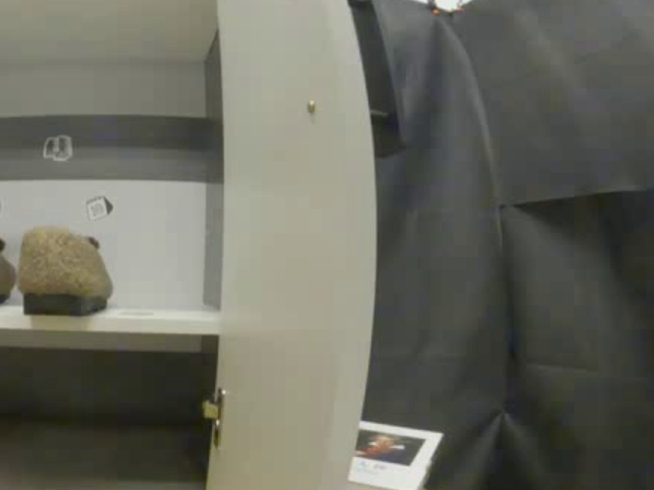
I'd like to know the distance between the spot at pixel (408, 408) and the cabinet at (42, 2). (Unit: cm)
119.3 centimetres
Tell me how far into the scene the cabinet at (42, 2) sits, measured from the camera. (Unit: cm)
48.3 centimetres
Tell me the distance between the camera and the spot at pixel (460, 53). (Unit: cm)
139.6 centimetres
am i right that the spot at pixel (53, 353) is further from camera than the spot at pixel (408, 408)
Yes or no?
no
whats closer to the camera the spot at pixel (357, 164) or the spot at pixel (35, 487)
the spot at pixel (357, 164)
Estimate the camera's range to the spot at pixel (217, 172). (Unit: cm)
60.8 centimetres
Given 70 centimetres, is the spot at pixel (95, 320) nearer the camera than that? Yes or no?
yes
